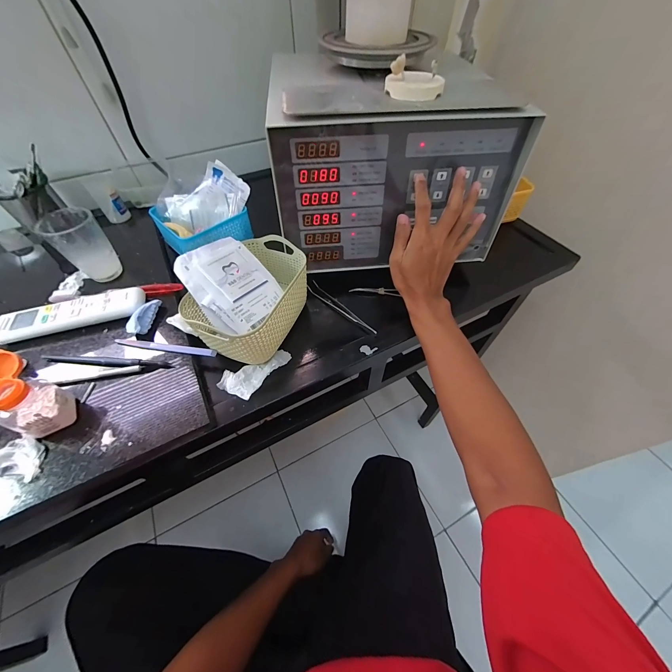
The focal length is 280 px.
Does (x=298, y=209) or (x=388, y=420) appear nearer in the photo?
(x=298, y=209)

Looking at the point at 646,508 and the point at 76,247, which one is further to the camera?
the point at 646,508

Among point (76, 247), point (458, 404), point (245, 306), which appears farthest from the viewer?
point (76, 247)

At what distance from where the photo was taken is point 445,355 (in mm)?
355

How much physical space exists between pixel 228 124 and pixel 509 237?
665 mm

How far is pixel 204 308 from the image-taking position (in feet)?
1.180

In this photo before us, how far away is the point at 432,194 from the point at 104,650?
2.665 feet

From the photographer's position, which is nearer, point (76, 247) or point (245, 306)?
point (245, 306)

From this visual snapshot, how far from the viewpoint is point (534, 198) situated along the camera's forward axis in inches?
30.40

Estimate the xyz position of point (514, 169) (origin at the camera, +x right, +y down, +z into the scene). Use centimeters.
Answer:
(24.2, -22.5, 38.5)

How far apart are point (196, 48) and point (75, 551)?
1.430 metres

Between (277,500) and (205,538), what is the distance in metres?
0.238

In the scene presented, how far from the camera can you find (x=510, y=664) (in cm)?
20.8

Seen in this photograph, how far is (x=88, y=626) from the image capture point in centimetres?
41.5

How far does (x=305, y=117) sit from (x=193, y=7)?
0.472 meters

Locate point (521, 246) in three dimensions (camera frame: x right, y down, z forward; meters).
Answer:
(0.363, -0.175, 0.556)

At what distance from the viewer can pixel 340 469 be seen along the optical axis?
3.344 ft

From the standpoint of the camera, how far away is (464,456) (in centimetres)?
31.4

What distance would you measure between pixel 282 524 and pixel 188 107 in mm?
1150

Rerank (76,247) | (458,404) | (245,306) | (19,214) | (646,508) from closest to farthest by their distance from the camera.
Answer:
1. (458,404)
2. (245,306)
3. (76,247)
4. (19,214)
5. (646,508)

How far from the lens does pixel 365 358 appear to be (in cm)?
39.5

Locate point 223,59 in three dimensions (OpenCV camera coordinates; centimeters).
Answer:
(-23.2, -57.0, 58.8)

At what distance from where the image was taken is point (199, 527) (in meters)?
0.908
